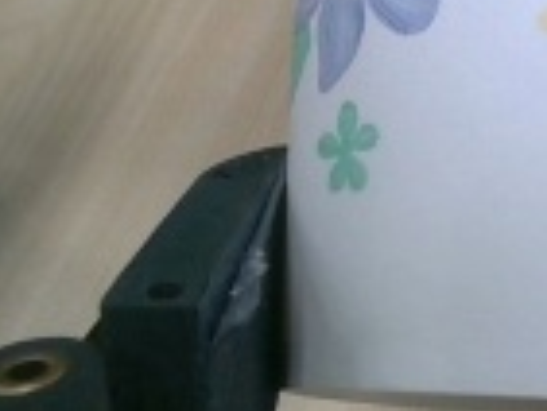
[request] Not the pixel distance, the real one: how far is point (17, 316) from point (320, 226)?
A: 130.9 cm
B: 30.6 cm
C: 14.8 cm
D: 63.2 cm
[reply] C
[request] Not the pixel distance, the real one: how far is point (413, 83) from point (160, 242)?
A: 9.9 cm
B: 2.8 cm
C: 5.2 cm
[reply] B
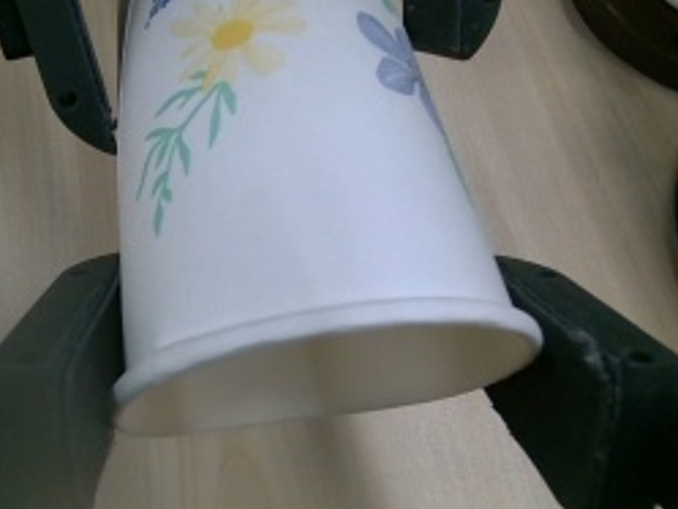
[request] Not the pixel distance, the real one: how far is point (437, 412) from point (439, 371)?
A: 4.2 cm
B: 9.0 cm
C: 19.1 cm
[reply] B
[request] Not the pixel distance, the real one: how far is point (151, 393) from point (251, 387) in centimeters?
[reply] 1.2 cm
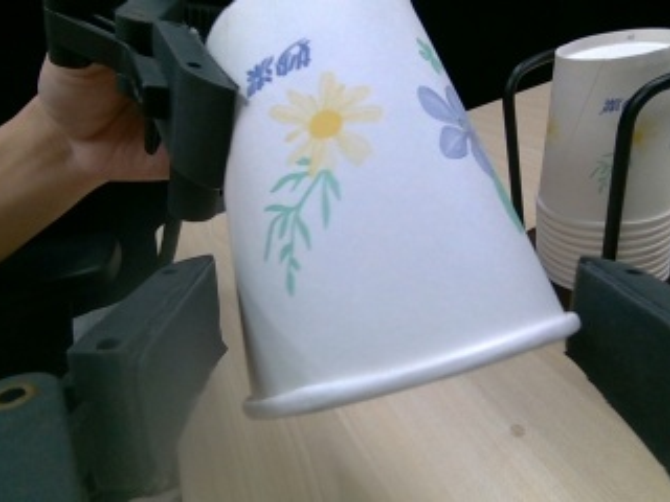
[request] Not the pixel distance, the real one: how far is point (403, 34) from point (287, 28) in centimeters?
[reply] 2.3 cm
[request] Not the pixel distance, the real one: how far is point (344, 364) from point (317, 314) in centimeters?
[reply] 1.0 cm
